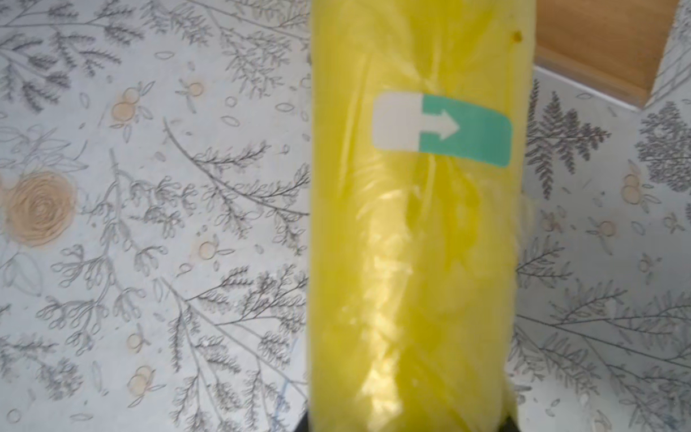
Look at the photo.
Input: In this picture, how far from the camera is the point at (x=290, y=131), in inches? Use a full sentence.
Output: Looking through the camera, the point at (x=290, y=131) is about 8.9 inches away.
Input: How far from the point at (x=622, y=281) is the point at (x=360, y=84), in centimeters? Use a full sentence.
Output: The segment joining the point at (x=360, y=84) and the point at (x=622, y=281) has a length of 19.8 centimeters.
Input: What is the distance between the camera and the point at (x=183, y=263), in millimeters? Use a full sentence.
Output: From the viewpoint of this photo, the point at (x=183, y=263) is 223 millimeters away.
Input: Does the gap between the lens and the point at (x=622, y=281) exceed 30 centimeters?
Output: No
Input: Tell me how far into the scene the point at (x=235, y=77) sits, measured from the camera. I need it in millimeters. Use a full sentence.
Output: Along the camera's viewing axis, the point at (x=235, y=77) is 235 millimeters out.
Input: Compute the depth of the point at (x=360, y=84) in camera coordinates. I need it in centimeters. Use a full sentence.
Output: Seen from the camera, the point at (x=360, y=84) lies at a depth of 6.8 centimeters.
